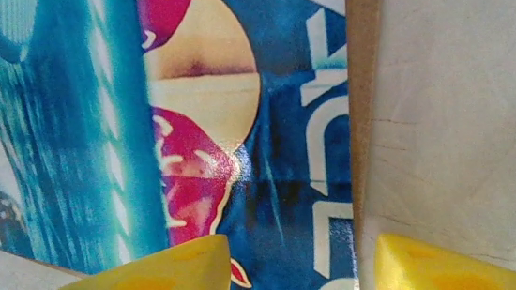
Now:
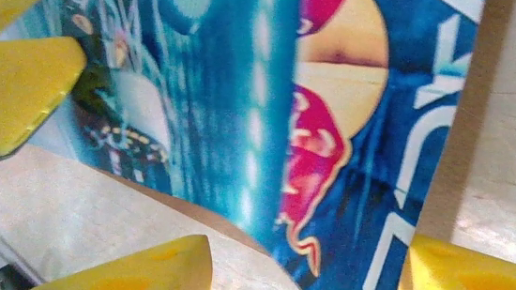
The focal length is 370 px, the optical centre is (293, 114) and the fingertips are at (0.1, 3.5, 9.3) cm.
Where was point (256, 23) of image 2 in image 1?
[91, 41]
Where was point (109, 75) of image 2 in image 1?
out of view
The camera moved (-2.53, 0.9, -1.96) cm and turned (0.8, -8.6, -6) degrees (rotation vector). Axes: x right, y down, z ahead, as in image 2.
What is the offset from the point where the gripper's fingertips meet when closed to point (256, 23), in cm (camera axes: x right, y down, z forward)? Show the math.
In image 1: (91, 41)
Lens distortion: small
Corrected for the turn = (91, 41) rotated by (-0.8, 8.6, 6) degrees = (166, 34)
Disparity in x = 166 − 256 = -90 px
Pixels from centre = 166 − 293 = -127 px
Depth = (focal length × move right − pixels from centre × move ahead) ÷ disparity = (370 × (-2.53) − (-127) × (-1.96)) ÷ (-90) = (-936.1 − 248.92) ÷ (-90) = -1185.02 ÷ (-90) = 13.2 cm
Right of the camera = (x − centre x) × depth ÷ focal length = (256 − 293) × 13.2 ÷ 370 = -1.3 cm
Down from the camera = (y − centre y) × depth ÷ focal length = (23 − 114) × 13.2 ÷ 370 = -3.2 cm
From the fingertips = (right, down, depth) − fingertips = (-1.3, -3.2, 13.2) − (0.1, 3.5, 9.3) = (-1.4, -6.7, 3.9) cm
Is that point where the fingertips would close? no
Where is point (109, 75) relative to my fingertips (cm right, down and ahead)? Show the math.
In image 1: out of view, so can't triangulate
Depth by eye ≈ 18.3 cm
Right of the camera = (x − centre x) × depth ÷ focal length = (109 − 293) × 18.3 ÷ 370 = -9.1 cm
Down from the camera = (y − centre y) × depth ÷ focal length = (75 − 114) × 18.3 ÷ 370 = -1.9 cm
From the fingertips = (right, down, depth) − fingertips = (-9.1, -1.9, 18.3) − (0.1, 3.5, 9.3) = (-9.2, -5.4, 9.0) cm
Is that point where the fingertips would close? no
